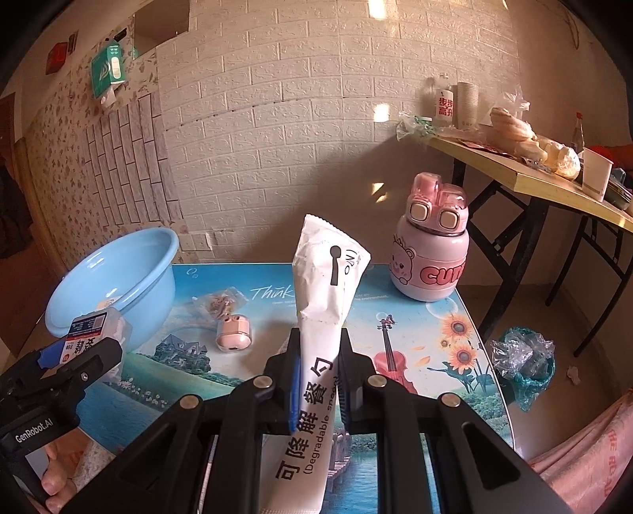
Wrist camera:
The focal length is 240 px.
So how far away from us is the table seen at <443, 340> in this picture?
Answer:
About 25.4 cm.
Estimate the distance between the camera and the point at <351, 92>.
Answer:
61.0 cm, roughly.
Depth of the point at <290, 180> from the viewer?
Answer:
I'd estimate 81.4 cm.
